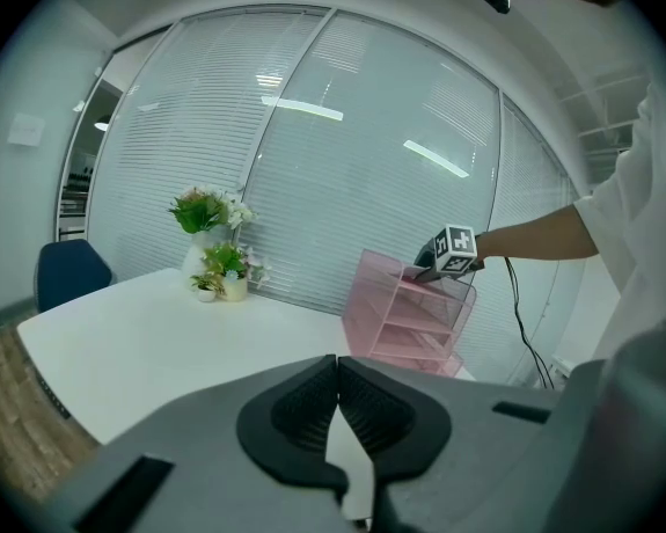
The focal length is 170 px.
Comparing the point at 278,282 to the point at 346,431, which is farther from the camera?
the point at 278,282

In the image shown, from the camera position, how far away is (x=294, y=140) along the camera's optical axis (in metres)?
0.589

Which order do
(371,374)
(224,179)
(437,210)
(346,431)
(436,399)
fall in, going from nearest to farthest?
(436,399) < (371,374) < (346,431) < (224,179) < (437,210)

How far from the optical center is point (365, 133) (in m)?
0.604

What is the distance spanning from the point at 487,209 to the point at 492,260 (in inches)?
10.92

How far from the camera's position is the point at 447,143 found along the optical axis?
2.068ft

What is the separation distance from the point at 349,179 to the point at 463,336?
3.326 feet

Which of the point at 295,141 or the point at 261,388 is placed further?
the point at 295,141

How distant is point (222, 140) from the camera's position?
563 mm

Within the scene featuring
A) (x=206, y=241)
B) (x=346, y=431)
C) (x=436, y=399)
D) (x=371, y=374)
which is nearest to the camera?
(x=436, y=399)

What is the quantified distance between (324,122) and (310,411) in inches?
32.51

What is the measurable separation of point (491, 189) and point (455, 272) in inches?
30.69

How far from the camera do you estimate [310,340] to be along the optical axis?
0.481 m

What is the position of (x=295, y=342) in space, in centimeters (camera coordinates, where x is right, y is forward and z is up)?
(-10.3, 45.0, -20.8)

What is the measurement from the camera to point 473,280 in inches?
29.39

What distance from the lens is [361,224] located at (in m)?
0.662

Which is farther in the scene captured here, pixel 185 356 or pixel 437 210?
pixel 437 210

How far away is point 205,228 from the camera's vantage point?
1.572 feet

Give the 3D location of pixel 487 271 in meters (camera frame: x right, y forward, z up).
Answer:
(0.825, 0.751, -0.021)

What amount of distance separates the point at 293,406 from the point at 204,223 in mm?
591

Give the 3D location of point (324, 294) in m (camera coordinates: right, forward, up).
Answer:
(-0.033, 0.693, -0.114)

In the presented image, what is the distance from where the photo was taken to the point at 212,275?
1.568ft

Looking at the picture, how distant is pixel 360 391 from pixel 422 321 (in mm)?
401
